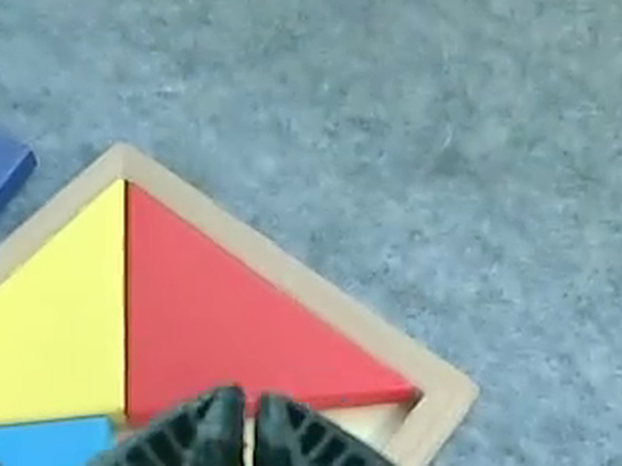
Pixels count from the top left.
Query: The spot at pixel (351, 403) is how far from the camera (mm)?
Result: The camera is 213 mm from the spot at pixel (351, 403).
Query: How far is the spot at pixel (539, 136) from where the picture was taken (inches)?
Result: Roughly 10.4 in from the viewpoint.
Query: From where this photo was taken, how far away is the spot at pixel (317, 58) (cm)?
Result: Roughly 27.9 cm.
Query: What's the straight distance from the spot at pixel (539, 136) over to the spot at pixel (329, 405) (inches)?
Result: About 4.2 in, straight-line.
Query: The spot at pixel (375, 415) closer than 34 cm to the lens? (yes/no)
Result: yes
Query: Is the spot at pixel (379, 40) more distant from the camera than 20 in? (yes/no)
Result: no
